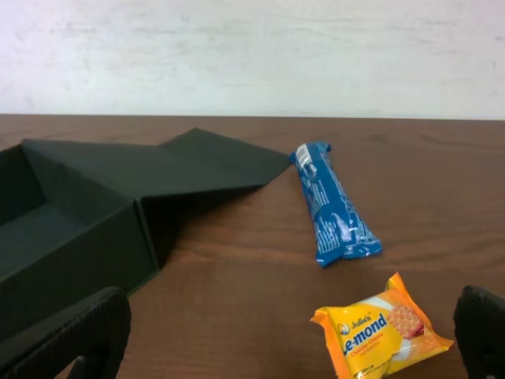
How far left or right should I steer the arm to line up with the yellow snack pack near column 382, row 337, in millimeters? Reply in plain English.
The lateral move that lines the hand up with the yellow snack pack near column 382, row 337 is 64 mm to the right.
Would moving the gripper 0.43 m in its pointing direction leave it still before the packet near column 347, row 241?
No.
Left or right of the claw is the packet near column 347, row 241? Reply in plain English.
The lateral correction needed for the packet near column 347, row 241 is to the right.
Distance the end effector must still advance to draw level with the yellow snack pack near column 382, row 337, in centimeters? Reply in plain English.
To be level with the yellow snack pack near column 382, row 337, the gripper must still advance 9.7 cm.
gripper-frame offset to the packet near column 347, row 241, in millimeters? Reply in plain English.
The hand-frame displacement from the fingertips to the packet near column 347, row 241 is 52 mm to the right, 95 mm down and 181 mm forward.
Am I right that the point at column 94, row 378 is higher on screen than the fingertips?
No.
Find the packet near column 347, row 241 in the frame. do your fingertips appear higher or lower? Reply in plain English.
The fingertips are lower in the frame.
